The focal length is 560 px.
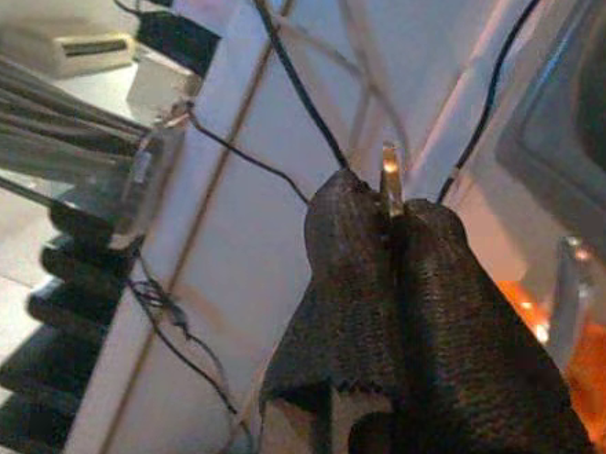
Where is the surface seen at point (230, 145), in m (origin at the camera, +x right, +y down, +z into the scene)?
(-0.063, -0.072, 0.493)

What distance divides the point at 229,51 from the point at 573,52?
26.7cm

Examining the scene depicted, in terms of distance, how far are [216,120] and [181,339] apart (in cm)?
23.3

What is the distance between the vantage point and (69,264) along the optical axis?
2.069 ft

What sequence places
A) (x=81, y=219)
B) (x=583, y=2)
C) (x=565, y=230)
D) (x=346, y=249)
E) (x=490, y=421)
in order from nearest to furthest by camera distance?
(x=490, y=421) → (x=346, y=249) → (x=565, y=230) → (x=583, y=2) → (x=81, y=219)

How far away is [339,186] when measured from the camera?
3.79 inches

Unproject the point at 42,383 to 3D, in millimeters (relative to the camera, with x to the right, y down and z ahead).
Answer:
(-298, 179, 672)

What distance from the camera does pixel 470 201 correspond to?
43.2 centimetres

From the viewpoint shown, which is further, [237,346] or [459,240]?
[237,346]

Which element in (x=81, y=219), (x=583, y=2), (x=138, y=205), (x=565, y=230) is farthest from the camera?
(x=81, y=219)

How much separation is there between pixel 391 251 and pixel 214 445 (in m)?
0.608

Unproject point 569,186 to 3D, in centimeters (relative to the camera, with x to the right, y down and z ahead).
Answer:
(15.1, -2.3, 30.5)

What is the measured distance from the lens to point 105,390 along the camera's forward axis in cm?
60.7

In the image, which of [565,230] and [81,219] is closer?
[565,230]

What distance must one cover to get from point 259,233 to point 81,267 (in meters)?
0.227

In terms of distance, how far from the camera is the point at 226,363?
0.590m

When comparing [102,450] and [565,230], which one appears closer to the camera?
[565,230]

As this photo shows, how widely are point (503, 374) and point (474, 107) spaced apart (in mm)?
444

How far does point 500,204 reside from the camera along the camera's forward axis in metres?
0.381

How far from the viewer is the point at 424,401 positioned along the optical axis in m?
0.061

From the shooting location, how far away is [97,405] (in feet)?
2.021

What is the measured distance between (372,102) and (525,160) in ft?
0.507

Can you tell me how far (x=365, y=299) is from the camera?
0.068m
